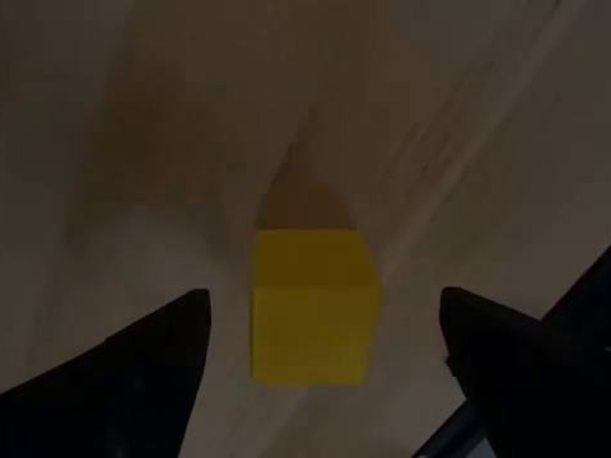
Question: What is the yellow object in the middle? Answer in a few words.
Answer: A yellow cube

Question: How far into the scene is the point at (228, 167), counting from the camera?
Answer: 10.9 cm

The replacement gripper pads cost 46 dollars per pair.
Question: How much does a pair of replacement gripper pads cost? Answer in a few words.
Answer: 46 dollars

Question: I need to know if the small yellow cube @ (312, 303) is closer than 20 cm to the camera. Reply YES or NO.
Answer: YES

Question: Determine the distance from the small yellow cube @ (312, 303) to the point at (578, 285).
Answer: 9.7 cm

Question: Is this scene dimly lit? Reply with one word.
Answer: Yes

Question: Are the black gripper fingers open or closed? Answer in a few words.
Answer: Open

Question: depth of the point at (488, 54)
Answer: 10.1 cm

